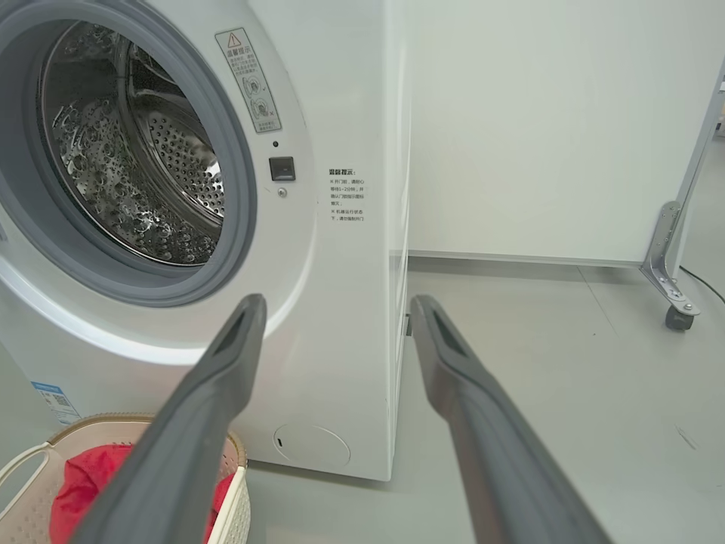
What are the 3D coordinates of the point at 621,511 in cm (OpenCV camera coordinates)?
(34.1, 31.5, 48.3)

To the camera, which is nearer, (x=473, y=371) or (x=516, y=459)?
(x=516, y=459)

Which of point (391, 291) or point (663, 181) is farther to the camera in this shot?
point (663, 181)

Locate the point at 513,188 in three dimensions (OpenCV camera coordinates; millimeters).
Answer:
(336, -186, 879)

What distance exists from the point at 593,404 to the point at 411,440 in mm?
320

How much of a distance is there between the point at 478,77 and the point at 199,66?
0.641m

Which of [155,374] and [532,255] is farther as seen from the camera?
[532,255]

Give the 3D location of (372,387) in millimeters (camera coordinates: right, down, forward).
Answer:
(11, 131, 411)

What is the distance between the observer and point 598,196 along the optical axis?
0.862 meters

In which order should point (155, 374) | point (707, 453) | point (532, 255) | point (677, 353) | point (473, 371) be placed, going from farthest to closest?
point (532, 255)
point (677, 353)
point (707, 453)
point (155, 374)
point (473, 371)

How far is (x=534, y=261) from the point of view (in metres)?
0.964

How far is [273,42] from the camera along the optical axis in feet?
0.909

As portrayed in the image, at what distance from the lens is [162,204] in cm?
70.5

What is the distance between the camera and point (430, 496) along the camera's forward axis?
0.505m

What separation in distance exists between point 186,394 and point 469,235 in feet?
3.063

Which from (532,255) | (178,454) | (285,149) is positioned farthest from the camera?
(532,255)

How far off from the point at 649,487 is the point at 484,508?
25.28 inches

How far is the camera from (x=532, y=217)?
35.67 inches

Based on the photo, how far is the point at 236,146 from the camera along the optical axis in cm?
32.2

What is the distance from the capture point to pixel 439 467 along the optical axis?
21.52 inches

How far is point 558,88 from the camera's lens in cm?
77.8

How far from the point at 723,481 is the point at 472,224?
631 mm

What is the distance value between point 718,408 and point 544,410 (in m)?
0.283
